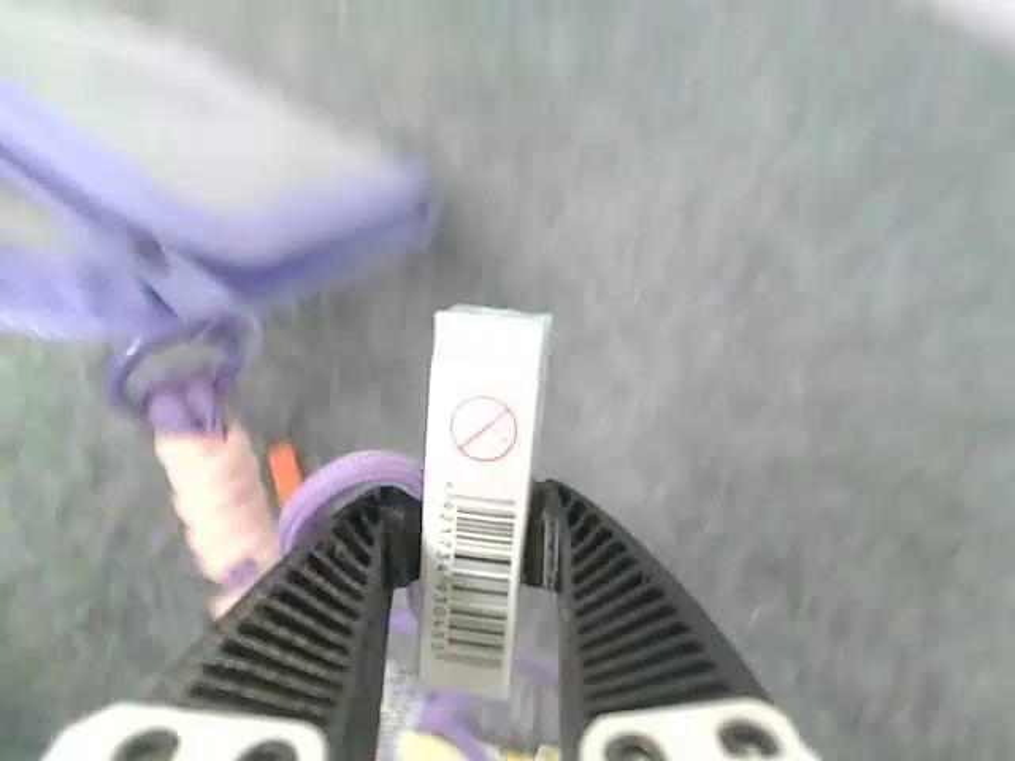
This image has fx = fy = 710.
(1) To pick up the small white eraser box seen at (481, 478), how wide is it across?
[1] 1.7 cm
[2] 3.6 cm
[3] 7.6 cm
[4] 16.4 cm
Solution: 1
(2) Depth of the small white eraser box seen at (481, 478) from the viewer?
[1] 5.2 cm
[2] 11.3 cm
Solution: 2
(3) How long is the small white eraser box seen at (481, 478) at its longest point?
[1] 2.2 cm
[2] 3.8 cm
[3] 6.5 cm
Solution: 3
